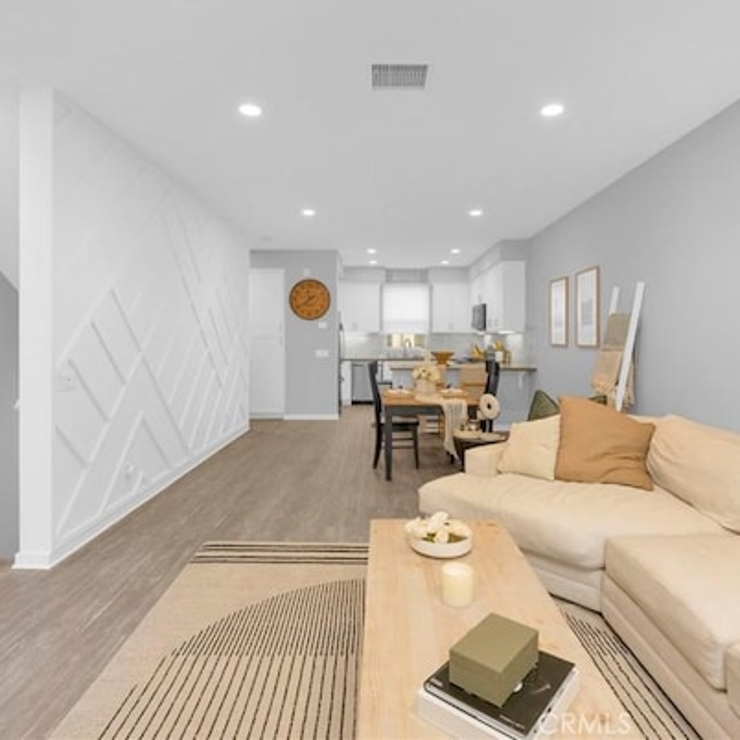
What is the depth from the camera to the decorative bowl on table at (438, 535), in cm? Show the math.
Edges: (405, 535), (472, 535)
Actual size parallel to the image plane: about 26.0 cm
Apparent size = 472 - 405 = 67 px
Focal length: about 460 px
Depth = focal length * actual size / apparent size = 460 * 26.0 / 67 = 178.5 cm
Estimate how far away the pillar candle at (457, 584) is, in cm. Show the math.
Edges: (457, 561), (457, 607)
Actual size parallel to the image plane: about 14.4 cm
Apparent size = 607 - 561 = 46 px
Depth = focal length * actual size / apparent size = 460 * 14.4 / 46 = 144.0 cm
